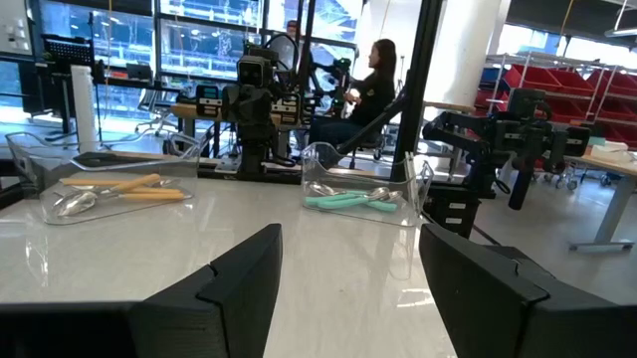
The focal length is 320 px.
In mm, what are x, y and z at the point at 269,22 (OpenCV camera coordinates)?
(-646, -1962, 3936)

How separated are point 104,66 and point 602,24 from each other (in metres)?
5.49

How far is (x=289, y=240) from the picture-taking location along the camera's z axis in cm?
50.2

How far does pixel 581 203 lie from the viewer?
3.90m

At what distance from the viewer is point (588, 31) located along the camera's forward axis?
3.72 m

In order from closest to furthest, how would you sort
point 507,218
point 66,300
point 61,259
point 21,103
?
point 66,300 → point 61,259 → point 507,218 → point 21,103

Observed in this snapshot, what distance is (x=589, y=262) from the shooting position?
2.47 metres

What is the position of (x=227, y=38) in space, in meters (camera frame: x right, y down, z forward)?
(-1.145, -1.744, 3.885)

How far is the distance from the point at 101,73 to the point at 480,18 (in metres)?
3.91

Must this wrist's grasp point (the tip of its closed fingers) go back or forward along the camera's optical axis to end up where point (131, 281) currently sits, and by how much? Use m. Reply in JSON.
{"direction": "forward", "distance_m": 0.254}

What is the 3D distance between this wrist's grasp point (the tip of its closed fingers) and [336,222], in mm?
482

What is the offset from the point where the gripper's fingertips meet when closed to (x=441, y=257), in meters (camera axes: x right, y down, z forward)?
(0.023, 0.002, -0.020)

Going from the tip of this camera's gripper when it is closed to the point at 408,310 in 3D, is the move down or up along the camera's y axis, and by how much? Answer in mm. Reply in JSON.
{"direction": "down", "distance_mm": 132}

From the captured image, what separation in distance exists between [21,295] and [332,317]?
0.32 m

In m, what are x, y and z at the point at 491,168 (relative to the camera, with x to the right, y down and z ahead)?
(0.433, -0.035, 0.821)

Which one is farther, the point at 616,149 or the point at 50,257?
the point at 616,149

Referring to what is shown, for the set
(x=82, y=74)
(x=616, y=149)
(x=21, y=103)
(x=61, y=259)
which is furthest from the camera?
(x=21, y=103)

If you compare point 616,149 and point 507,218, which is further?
point 507,218

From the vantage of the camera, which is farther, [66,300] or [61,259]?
[61,259]

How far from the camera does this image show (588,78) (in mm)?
3608

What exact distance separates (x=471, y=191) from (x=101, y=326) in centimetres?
90.3

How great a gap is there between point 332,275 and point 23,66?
15.725 ft

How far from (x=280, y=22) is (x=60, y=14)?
2.45 metres

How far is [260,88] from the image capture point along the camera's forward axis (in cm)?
57.1

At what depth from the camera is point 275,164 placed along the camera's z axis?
807 millimetres

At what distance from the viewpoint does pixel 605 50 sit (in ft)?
12.16

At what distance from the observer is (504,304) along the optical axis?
6.4 centimetres
